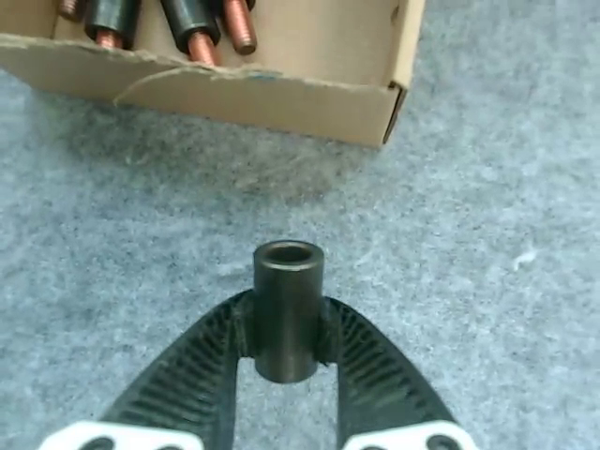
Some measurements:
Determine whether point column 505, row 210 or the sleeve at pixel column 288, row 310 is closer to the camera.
Pretty sure it's the sleeve at pixel column 288, row 310.
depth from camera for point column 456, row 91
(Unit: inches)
The depth is 6.7in.
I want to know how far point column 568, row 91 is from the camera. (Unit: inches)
I'd estimate 6.6in.
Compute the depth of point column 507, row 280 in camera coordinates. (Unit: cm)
Looks like 16.0cm.
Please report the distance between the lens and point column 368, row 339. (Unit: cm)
Point column 368, row 339 sits about 10.5cm away.
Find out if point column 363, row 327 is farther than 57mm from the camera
Yes
